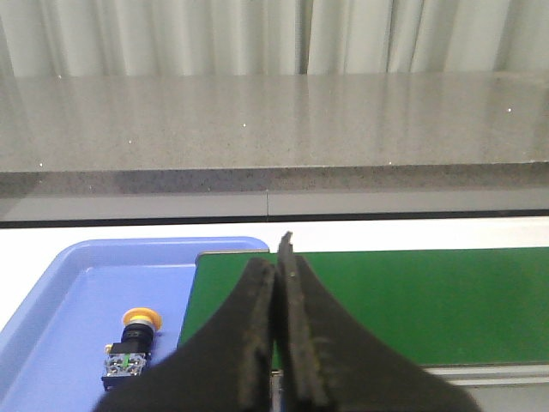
<question>Which lies at a shorter distance from the camera: the green belt at (412, 300) or the blue tray at (51, 310)?</question>
<answer>The green belt, I think.</answer>
<question>How far off is the surface at (172, 380) from whoever took this picture?</question>
<answer>About 0.058 metres from the camera.</answer>
<question>what depth is the button at (131, 346) at</question>
<answer>It's roughly 0.382 metres from the lens.</answer>
